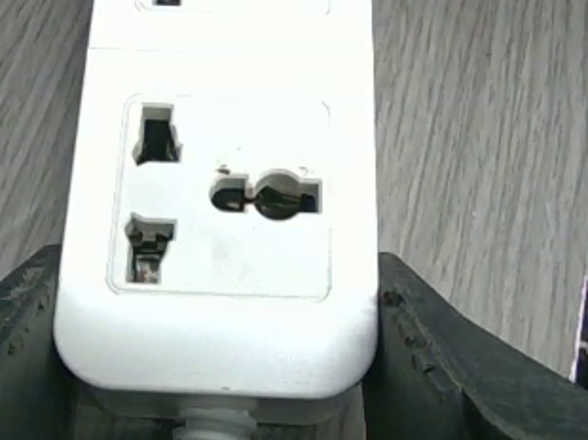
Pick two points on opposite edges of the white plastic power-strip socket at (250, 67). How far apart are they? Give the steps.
Real size ≈ 4.7 cm
Edge pixels: (86, 67), (372, 67)
Size in pixels = 372 − 86 = 286 px
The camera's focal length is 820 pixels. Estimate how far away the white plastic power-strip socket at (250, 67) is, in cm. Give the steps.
Distance from the camera = focal length × real size ÷ size in pixels = 820 × 4.7 ÷ 286 = 13.5 cm
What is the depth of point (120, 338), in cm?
11.8
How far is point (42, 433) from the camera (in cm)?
11.9
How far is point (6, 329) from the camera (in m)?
0.103
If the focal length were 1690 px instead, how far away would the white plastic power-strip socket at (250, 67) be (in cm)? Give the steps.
Distance from the camera = focal length × real size ÷ size in pixels = 1690 × 4.7 ÷ 286 = 27.8 cm
